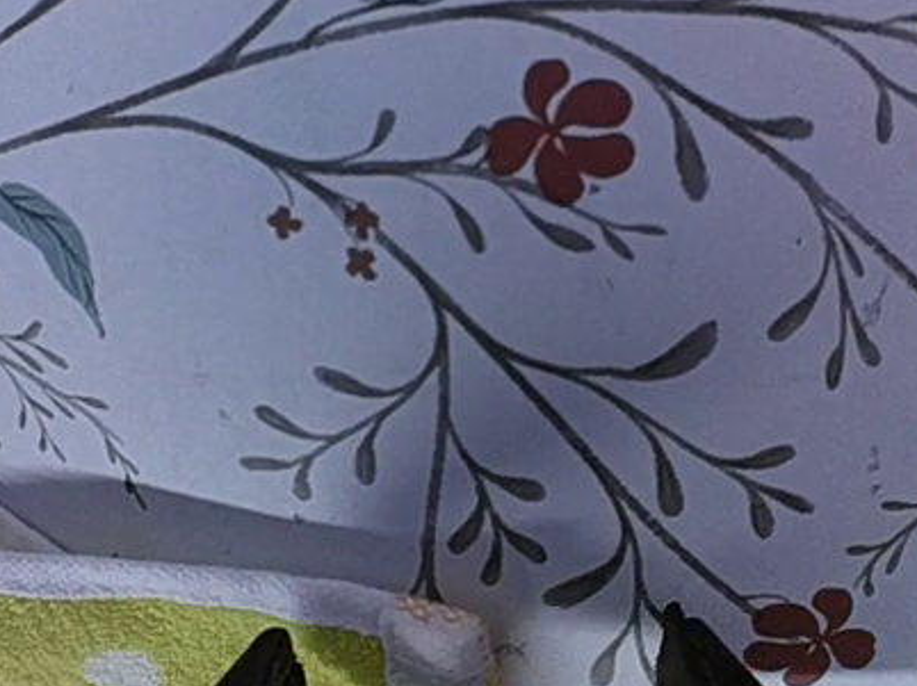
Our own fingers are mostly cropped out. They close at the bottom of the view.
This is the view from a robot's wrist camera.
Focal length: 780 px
> I'd like the distance from the camera to the towel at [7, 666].
4.1 inches.
> Is the towel to the gripper's left or to its right?
Left.
> in gripper frame, up/down to the towel?
0.8 inches down.
